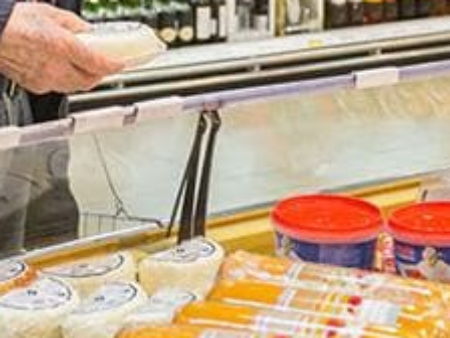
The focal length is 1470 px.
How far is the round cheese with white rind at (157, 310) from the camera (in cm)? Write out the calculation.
Opposite edges: (123, 325), (199, 296)
Actual size: about 8.5 cm
Size in pixels = sqrt((199 - 123)^2 + (325 - 296)^2) = 81 px
Distance = focal length * actual size / size in pixels = 1470 * 8.5 / 81 = 154.3 cm
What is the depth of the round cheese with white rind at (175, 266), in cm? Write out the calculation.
Opposite edges: (138, 266), (221, 266)
Actual size: about 9.5 cm
Size in pixels = 221 - 138 = 83 px
Distance = focal length * actual size / size in pixels = 1470 * 9.5 / 83 = 168.3 cm
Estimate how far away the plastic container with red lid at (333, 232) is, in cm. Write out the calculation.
Opposite edges: (270, 216), (383, 232)
Actual size: about 13.2 cm
Size in pixels = sqrt((383 - 270)^2 + (232 - 216)^2) = 114 px
Distance = focal length * actual size / size in pixels = 1470 * 13.2 / 114 = 170.2 cm
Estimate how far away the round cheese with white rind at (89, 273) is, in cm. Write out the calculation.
Opposite edges: (43, 276), (133, 254)
Actual size: about 10.7 cm
Size in pixels = sqrt((133 - 43)^2 + (276 - 254)^2) = 93 px
Distance = focal length * actual size / size in pixels = 1470 * 10.7 / 93 = 169.1 cm
